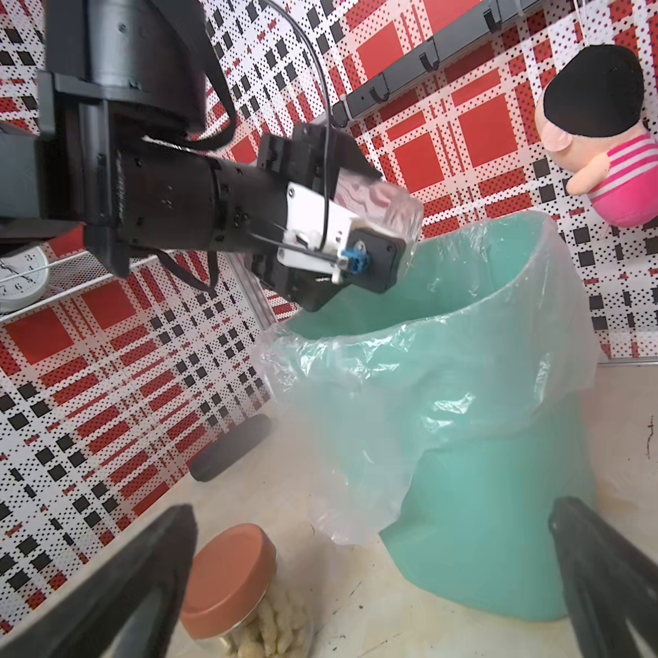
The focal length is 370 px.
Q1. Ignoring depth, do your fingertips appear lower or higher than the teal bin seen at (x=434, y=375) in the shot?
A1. Lower.

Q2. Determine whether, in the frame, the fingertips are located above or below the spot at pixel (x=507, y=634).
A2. Above.

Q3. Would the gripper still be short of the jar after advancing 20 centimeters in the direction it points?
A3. No.

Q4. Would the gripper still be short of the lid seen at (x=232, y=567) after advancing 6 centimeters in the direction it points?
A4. Yes.

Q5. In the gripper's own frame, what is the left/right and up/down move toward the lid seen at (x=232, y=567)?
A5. Left by 11.7 centimeters, down by 22.1 centimeters.

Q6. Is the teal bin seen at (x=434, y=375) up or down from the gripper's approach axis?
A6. Down.

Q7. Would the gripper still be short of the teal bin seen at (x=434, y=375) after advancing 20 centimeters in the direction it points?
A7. No.

